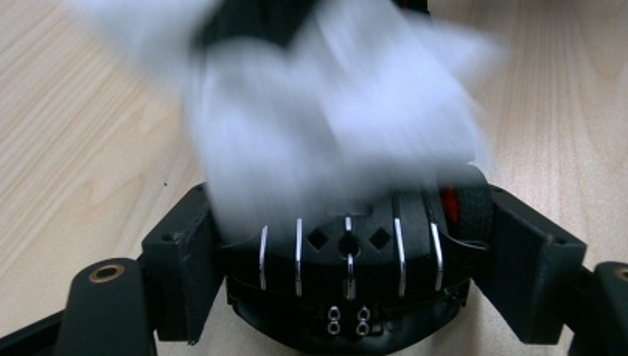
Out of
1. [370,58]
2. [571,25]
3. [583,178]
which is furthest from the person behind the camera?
[571,25]

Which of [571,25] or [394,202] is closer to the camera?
[394,202]

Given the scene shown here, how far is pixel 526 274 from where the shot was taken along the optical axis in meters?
0.06

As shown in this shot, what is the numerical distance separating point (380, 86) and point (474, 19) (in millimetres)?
127

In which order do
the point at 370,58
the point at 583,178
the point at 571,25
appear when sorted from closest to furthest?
1. the point at 370,58
2. the point at 583,178
3. the point at 571,25

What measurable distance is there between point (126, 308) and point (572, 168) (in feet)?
0.45

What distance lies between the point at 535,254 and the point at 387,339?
0.04 m

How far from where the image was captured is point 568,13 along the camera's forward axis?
0.501 ft

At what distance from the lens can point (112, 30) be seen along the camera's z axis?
7.1 cm

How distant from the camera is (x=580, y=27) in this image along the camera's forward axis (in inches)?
5.82

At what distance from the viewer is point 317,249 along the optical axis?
0.226 feet

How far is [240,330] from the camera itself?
0.347ft

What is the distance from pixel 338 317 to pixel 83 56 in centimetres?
19.6

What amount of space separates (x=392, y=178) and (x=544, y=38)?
0.13m

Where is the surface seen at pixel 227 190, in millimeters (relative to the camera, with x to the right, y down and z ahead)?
(-18, 3, 72)

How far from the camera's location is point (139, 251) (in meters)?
0.12

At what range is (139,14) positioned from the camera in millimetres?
70

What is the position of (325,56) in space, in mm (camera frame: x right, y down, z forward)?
(2, -24, 68)

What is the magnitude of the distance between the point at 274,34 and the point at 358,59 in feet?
0.08

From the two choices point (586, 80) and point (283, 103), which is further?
point (586, 80)

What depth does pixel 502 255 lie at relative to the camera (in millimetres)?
70

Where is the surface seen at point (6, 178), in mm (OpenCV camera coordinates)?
(-136, 0, 148)
